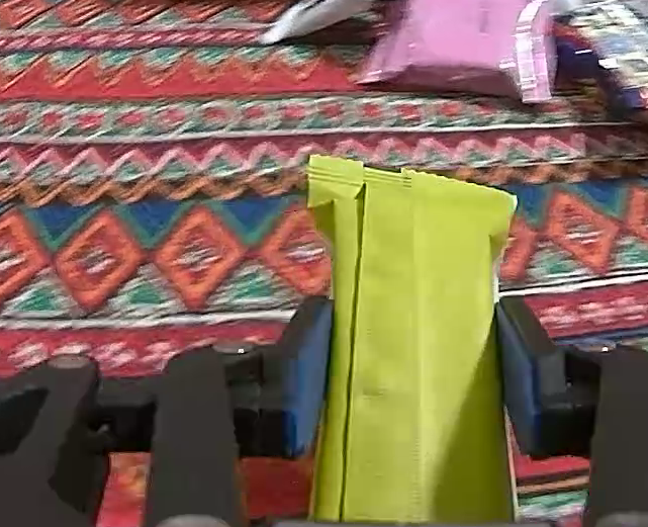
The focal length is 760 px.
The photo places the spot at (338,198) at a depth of 16.7 centimeters.
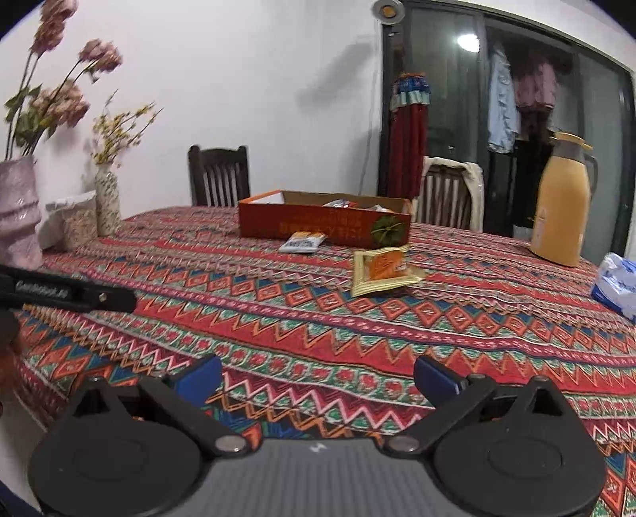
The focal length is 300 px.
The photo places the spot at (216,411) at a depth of 17.1 centimeters.
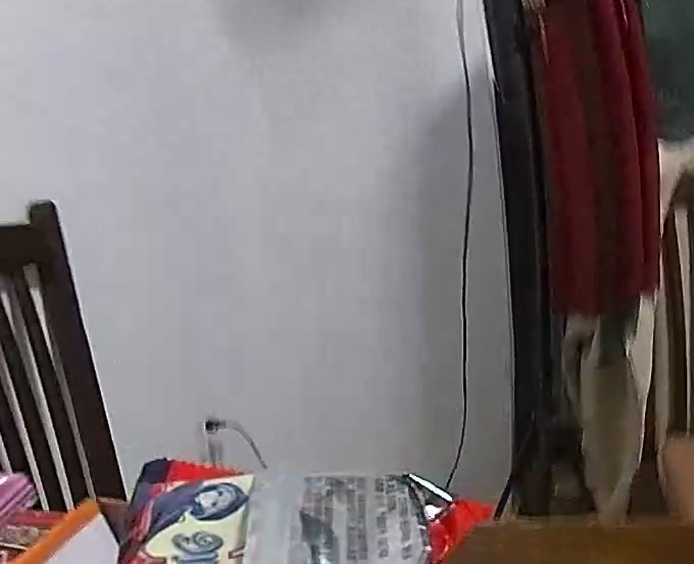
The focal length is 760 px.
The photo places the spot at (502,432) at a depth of 172.5 centimeters.
